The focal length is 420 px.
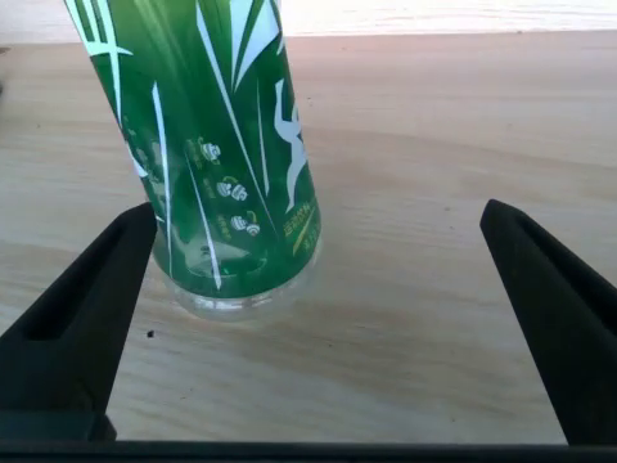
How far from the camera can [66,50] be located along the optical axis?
0.507 metres

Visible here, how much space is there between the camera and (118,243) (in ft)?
0.319

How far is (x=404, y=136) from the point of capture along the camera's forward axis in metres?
0.274

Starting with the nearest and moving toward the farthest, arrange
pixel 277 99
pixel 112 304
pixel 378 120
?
1. pixel 112 304
2. pixel 277 99
3. pixel 378 120

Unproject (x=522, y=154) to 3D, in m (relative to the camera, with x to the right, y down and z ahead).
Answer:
(0.125, -0.045, 0.250)

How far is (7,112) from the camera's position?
367 millimetres

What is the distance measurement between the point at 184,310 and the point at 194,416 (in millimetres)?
48

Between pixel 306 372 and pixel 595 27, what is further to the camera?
pixel 595 27

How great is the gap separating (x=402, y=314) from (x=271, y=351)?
5.4 cm

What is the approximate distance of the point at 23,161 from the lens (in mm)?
291

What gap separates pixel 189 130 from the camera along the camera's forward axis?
0.378 feet

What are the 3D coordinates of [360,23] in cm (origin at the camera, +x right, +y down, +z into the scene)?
(5.4, -21.5, 43.6)

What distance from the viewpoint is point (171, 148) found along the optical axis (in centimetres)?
11.9

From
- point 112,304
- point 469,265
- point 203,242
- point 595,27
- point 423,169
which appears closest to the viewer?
point 112,304

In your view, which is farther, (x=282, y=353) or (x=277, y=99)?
(x=282, y=353)

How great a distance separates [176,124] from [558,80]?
1.041 feet

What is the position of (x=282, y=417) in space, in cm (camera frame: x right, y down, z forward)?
(-0.9, 6.2, 13.9)

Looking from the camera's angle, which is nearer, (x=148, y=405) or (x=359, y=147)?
(x=148, y=405)

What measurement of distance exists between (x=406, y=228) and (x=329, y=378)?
0.089 metres

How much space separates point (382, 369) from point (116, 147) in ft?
0.805

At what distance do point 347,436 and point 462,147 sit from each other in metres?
0.191

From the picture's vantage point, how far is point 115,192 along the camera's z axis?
250 millimetres

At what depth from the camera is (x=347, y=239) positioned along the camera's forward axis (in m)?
0.203
